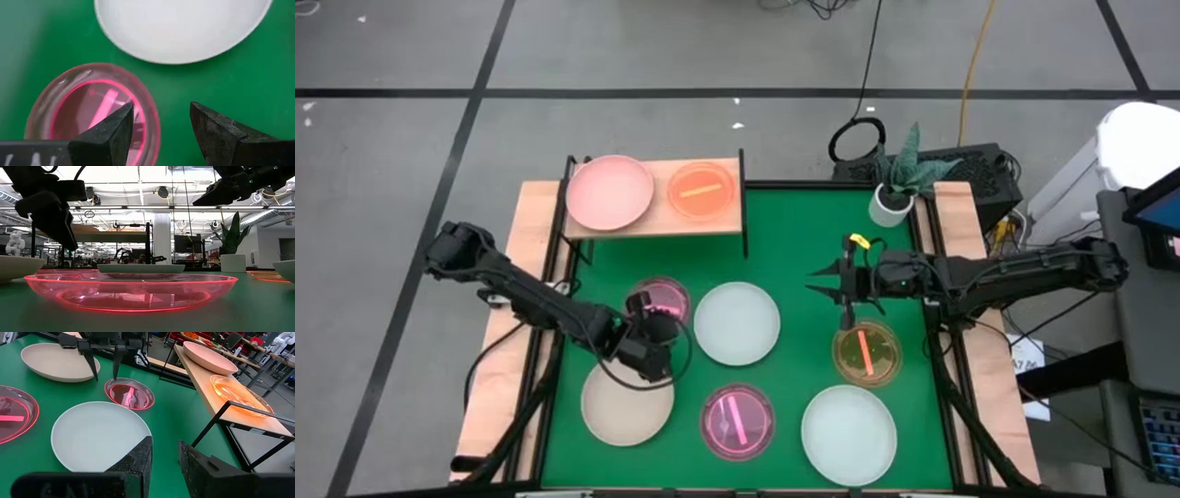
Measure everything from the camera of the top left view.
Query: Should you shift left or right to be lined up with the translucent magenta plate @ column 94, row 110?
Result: left
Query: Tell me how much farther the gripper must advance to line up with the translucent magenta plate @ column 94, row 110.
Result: 2.6 inches in the pointing direction.
